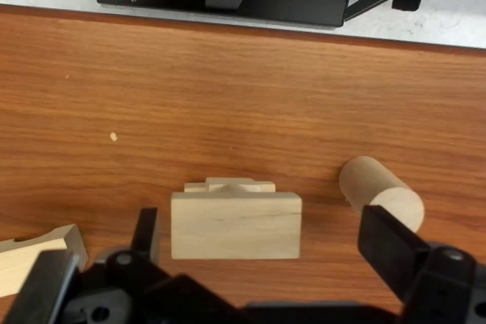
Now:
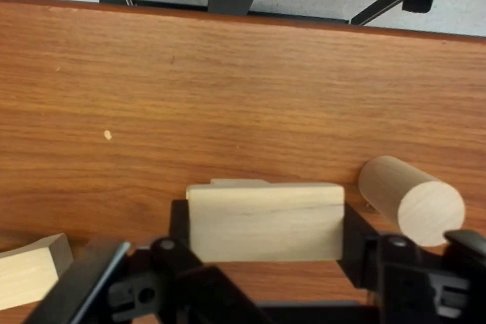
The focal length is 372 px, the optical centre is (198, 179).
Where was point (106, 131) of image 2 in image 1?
[112, 133]
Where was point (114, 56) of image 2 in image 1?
[119, 65]
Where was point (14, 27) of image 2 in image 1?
[27, 38]
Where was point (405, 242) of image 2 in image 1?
on the gripper
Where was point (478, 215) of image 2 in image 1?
[446, 209]
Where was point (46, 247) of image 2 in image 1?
[61, 238]
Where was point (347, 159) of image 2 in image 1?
[329, 159]
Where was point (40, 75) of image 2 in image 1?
[51, 82]
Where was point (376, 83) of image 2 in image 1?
[357, 90]
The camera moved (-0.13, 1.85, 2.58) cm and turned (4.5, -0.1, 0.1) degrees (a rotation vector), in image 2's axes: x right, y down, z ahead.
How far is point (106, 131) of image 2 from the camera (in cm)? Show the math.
In image 1: (112, 133)
Lens distortion: small
With the camera's turn undone = (112, 133) rotated by (-4.5, 0.1, -0.1) degrees = (113, 163)
Disparity in y = 163 - 131 = 32 px
Pixels from centre = 163 - 179 = -16 px
Depth = (focal length * move down - pixels from centre * move ahead) / disparity = (372 * 1.85 - (-16) * 2.58) / 32 = (688.2 - (-41.28)) / 32 = 729.48 / 32 = 22.8 cm
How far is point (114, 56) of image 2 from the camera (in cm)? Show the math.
In image 1: (119, 65)
Lens distortion: small
With the camera's turn undone = (119, 65) rotated by (-4.5, 0.1, -0.1) degrees = (121, 96)
Disparity in y = 96 - 56 = 40 px
Pixels from centre = 96 - 179 = -83 px
Depth = (focal length * move down - pixels from centre * move ahead) / disparity = (372 * 1.85 - (-83) * 2.58) / 40 = (688.2 - (-214.14)) / 40 = 902.34 / 40 = 22.6 cm
